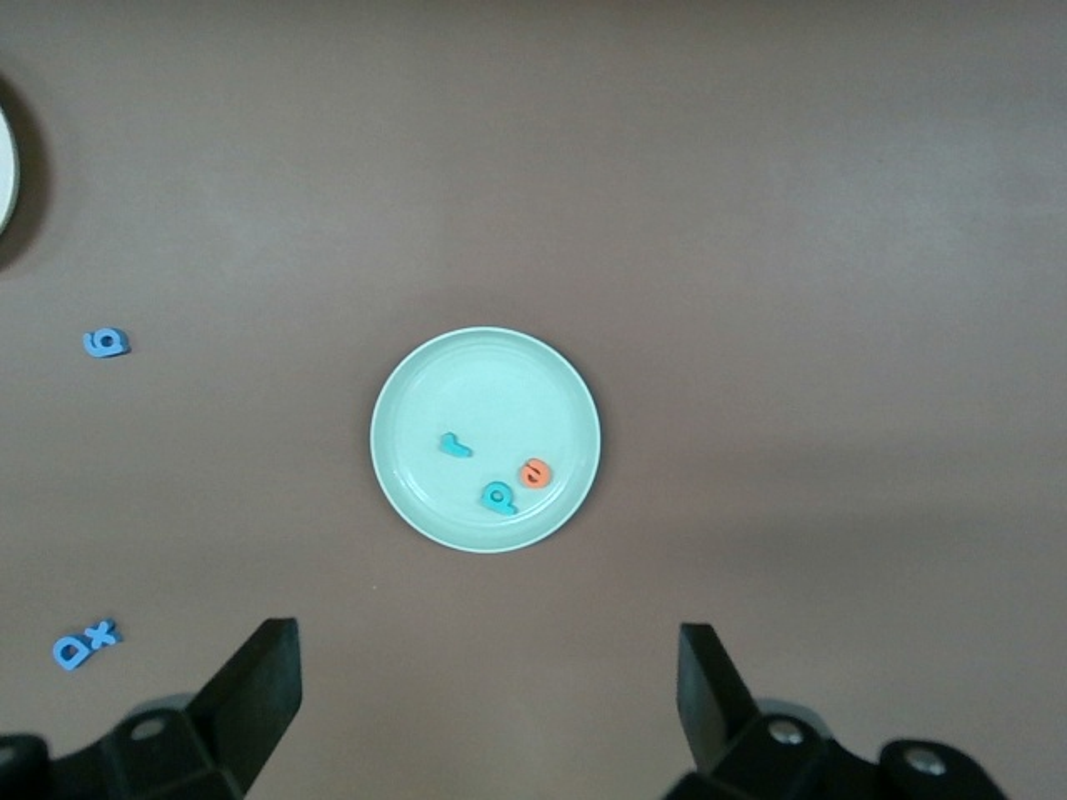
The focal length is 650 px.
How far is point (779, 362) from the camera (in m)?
0.57
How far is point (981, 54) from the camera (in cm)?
53.6
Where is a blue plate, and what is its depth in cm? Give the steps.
Pixel: (484, 425)
Endpoints: (370, 440), (599, 440)
Size in the image = 599 - 370 = 229 px
Physical size ≈ 19.9 cm
Depth = focal length × physical size / size in the image = 650 × 19.9 / 229 = 56.5 cm
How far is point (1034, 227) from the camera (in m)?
0.55
